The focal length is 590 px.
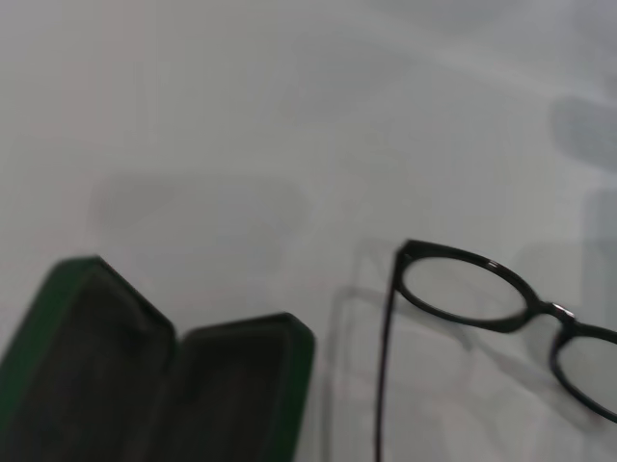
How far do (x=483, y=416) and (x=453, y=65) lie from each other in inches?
8.89

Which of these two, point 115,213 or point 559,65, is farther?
point 559,65

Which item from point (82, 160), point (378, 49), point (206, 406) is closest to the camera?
point (206, 406)

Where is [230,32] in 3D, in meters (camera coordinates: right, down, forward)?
(-0.044, -0.124, 0.363)

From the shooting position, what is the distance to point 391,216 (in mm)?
314

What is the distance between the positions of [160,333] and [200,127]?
0.394ft

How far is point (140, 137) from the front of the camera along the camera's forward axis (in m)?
0.310

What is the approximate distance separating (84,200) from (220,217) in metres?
0.065

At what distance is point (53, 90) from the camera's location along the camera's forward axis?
1.033 feet

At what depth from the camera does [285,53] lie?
0.363m

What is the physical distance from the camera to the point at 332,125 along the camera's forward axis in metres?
0.340

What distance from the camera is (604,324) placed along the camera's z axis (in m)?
0.302

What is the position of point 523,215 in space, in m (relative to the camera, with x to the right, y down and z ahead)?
(0.123, -0.010, 0.328)

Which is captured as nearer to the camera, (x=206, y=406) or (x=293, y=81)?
(x=206, y=406)

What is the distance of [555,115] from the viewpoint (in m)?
0.376

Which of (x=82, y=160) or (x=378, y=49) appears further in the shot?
(x=378, y=49)

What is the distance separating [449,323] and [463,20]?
0.759 ft

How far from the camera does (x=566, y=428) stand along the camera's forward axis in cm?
27.0

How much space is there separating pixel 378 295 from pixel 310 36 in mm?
181

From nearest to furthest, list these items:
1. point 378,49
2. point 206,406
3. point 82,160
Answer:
point 206,406 → point 82,160 → point 378,49

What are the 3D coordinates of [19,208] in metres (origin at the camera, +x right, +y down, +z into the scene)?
(-0.132, -0.012, 0.276)

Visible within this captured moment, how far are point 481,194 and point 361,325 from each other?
0.111m

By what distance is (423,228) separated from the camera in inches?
12.35
